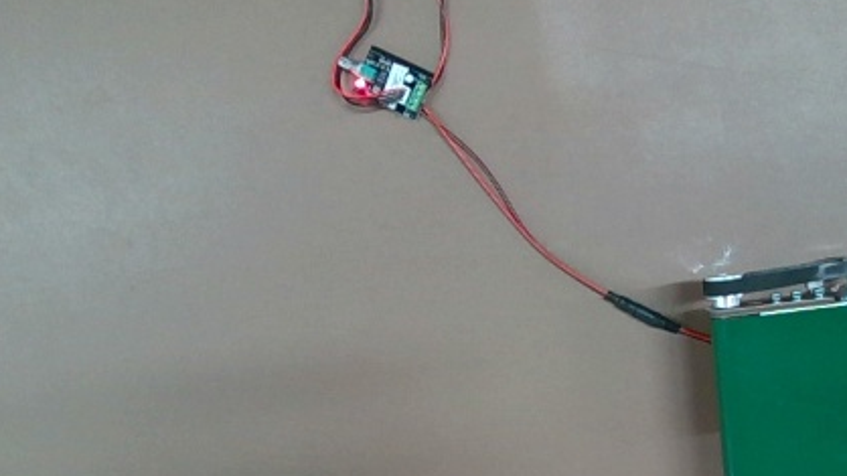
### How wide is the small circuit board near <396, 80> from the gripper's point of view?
34 millimeters

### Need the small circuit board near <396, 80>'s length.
51 millimeters

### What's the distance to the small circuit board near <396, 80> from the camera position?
554 millimeters

